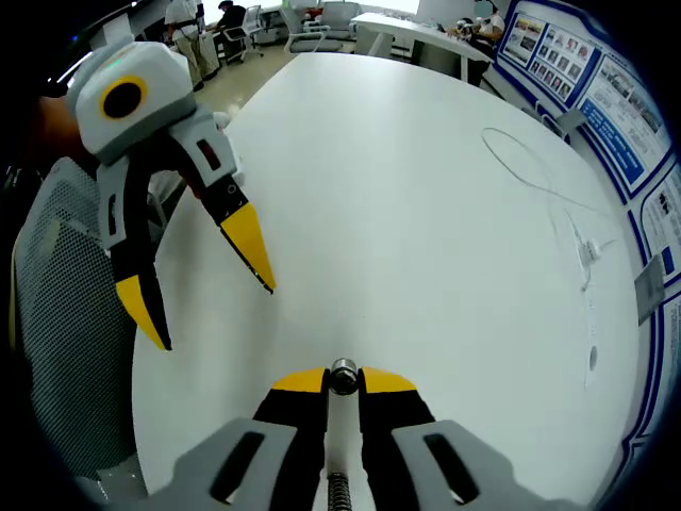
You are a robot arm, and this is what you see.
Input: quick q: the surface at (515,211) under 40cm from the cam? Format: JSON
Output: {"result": true}
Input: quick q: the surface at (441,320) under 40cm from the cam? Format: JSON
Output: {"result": true}
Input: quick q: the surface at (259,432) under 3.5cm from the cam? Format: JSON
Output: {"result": false}
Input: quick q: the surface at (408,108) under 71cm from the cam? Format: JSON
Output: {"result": true}
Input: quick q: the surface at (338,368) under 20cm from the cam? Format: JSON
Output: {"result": true}
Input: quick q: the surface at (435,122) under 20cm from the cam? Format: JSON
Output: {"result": false}
